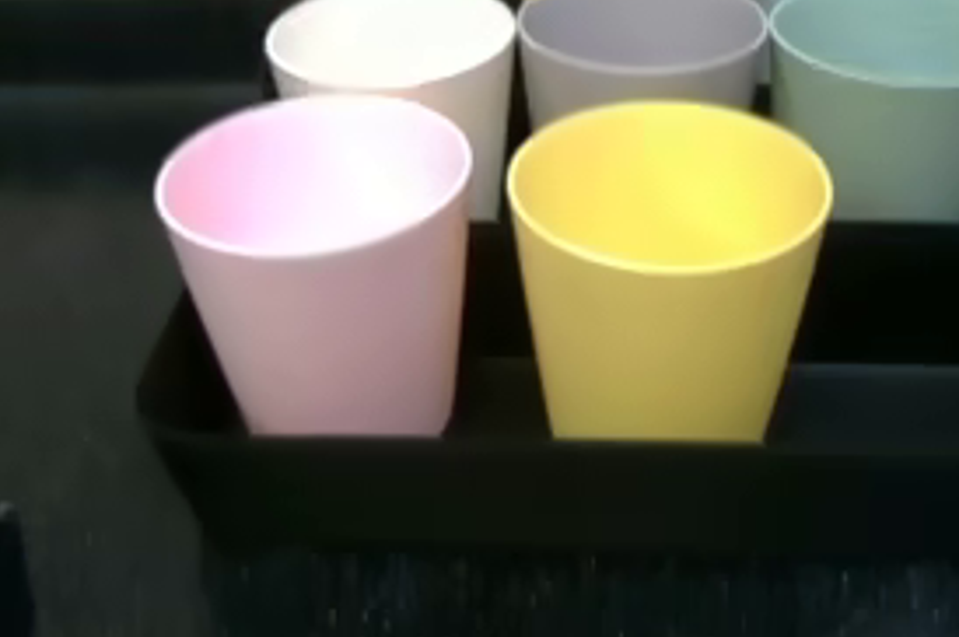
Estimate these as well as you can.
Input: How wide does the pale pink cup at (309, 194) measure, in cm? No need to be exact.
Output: about 7 centimetres
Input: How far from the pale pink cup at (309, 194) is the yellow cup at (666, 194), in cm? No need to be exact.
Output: about 9 centimetres
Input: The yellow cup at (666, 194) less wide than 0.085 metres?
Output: yes
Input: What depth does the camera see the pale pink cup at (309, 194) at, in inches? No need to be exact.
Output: about 12 inches
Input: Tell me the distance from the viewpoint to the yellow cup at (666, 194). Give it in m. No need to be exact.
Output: about 0.30 metres
